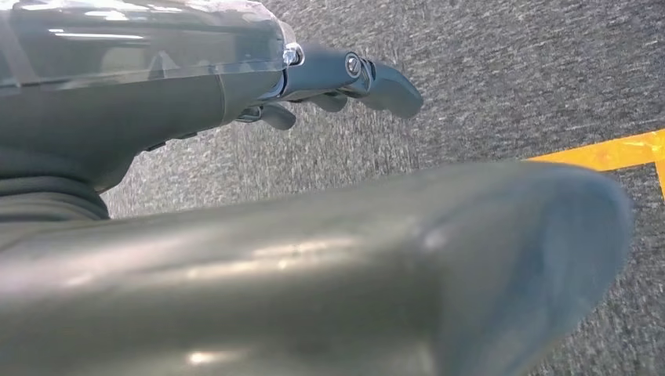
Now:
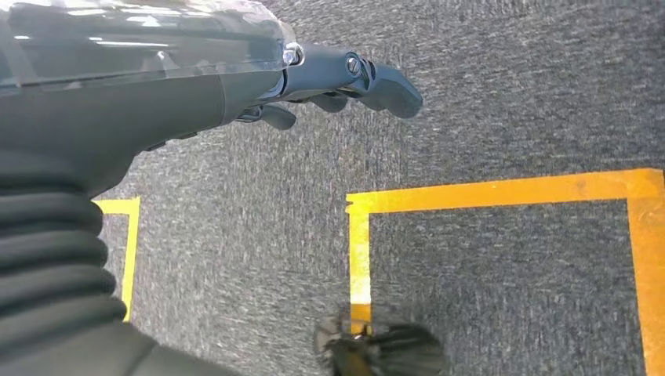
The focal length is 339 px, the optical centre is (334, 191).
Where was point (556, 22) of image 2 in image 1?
out of view
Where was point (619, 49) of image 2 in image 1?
[623, 8]
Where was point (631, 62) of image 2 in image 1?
[638, 19]
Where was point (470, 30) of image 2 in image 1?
[463, 13]
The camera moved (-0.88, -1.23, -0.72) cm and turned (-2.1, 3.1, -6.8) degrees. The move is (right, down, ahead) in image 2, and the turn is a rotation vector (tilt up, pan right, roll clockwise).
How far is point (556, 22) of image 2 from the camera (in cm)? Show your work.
Match in image 1: out of view, so can't triangulate
Depth by eye ≈ 36.4 cm
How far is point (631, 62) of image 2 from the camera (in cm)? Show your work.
Match in image 1: (638, 19)
Lens distortion: small
With the camera's turn undone = (638, 19) rotated by (2.1, -3.1, 6.8) degrees = (629, 47)
Parallax in y = 47 - 62 = -15 px
Pixels from centre = 47 - 191 = -144 px
Depth = (focal length * move down - pixels from centre * move ahead) / parallax = (339 * (-1.23) - (-144) * (-0.72)) / (-15) = (-416.97 - 103.68) / (-15) = -520.65 / (-15) = 34.7 cm
